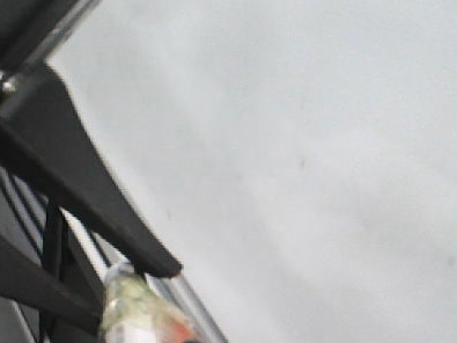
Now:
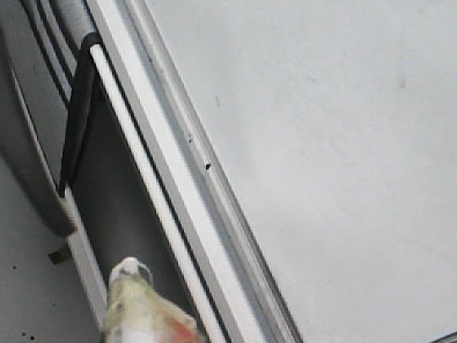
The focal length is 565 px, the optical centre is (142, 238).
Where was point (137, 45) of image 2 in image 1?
hidden
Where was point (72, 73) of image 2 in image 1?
[42, 225]
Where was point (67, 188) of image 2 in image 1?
[46, 338]
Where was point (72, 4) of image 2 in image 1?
hidden
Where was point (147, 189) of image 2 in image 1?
hidden
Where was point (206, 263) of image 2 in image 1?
out of view
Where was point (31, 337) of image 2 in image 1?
out of view
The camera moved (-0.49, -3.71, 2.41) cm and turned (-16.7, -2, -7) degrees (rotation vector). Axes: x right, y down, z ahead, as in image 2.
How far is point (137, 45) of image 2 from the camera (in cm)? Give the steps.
Same point in image 1: hidden, so can't triangulate
Depth: about 40.7 cm
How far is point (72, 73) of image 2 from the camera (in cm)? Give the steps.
Same point in image 1: (42, 225)
Lens distortion: small
Corrected for the turn = (42, 225) rotated by (16.7, 2, 7) degrees = (70, 43)
Parallax in y = 43 - 73 = -30 px
Pixels from centre = 43 - 238 = -195 px
Depth = (focal length * move down - pixels from centre * move ahead) / parallax = (565 * (-3.71) - (-195) * 2.41) / (-30) = (-2096.15 - (-469.95)) / (-30) = -1626.2 / (-30) = 54.2 cm
